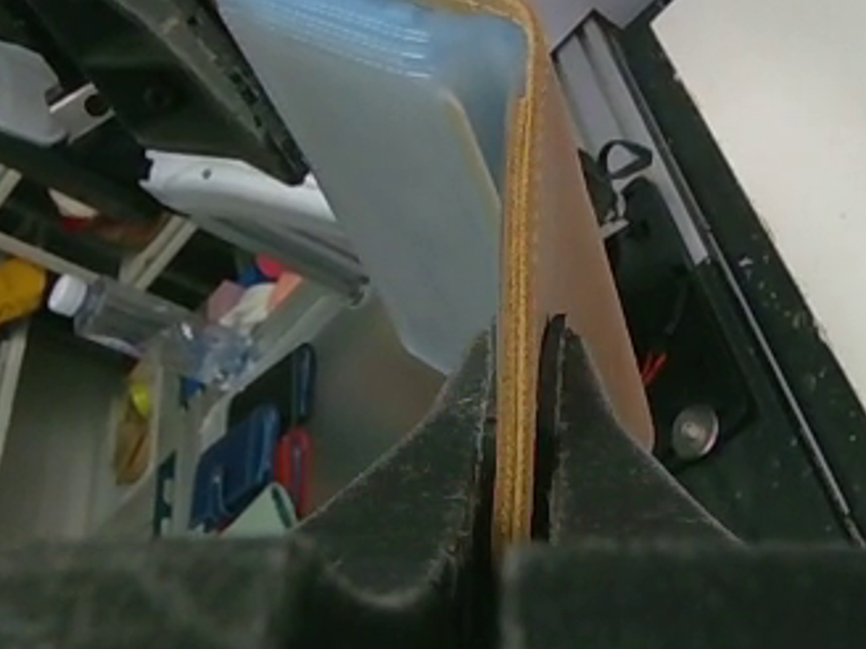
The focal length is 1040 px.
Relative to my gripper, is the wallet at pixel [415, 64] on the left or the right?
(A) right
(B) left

B

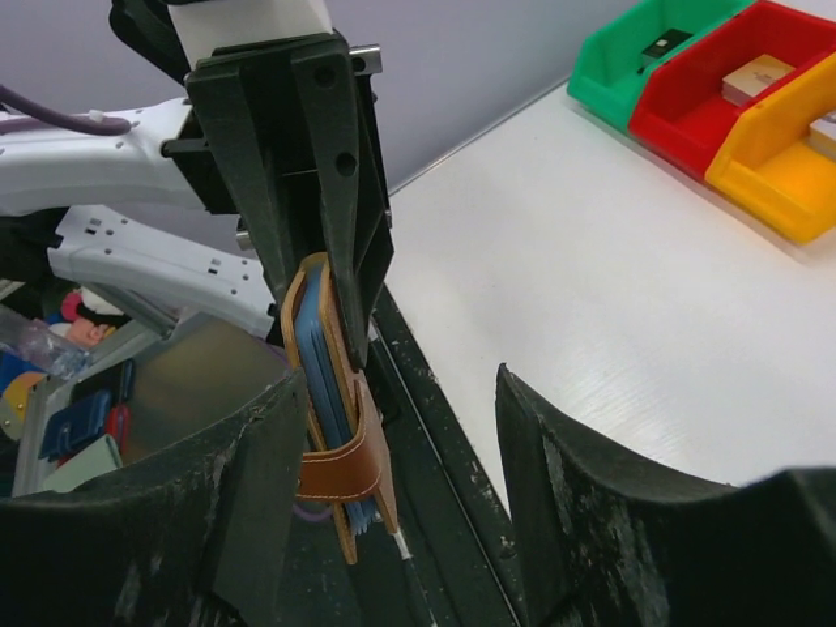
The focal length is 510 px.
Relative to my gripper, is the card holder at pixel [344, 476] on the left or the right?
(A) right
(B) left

B

